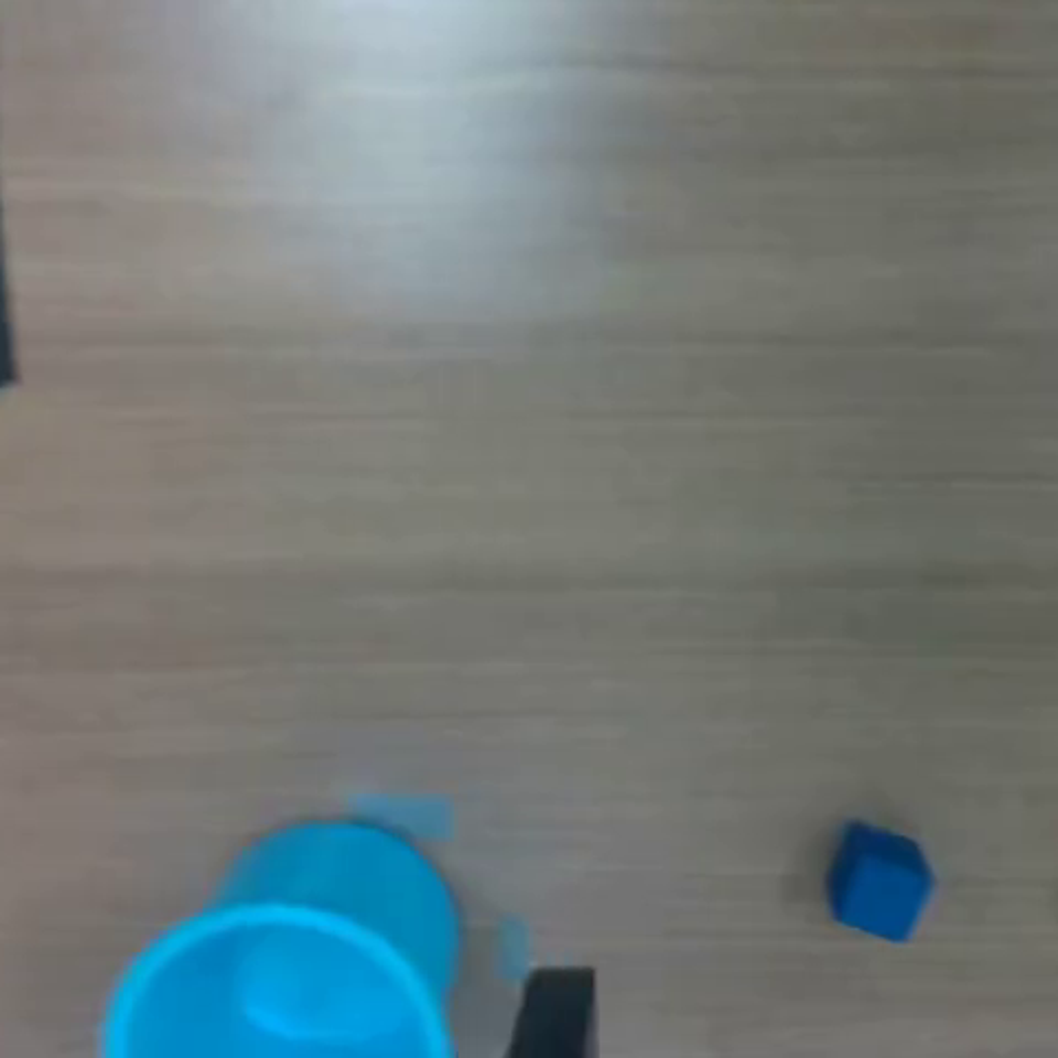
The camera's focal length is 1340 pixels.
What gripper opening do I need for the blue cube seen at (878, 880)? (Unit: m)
Something like 0.033 metres.
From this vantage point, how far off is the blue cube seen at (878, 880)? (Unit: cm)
Estimated at 44.3 centimetres.
